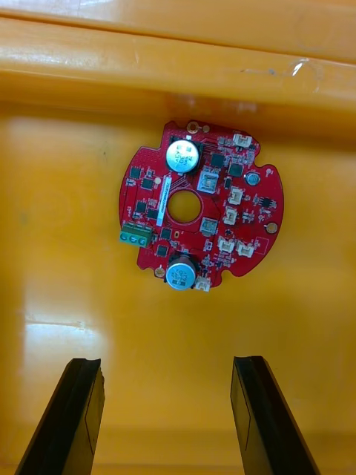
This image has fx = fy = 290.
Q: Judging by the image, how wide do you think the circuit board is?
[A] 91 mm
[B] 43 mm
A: [A] 91 mm
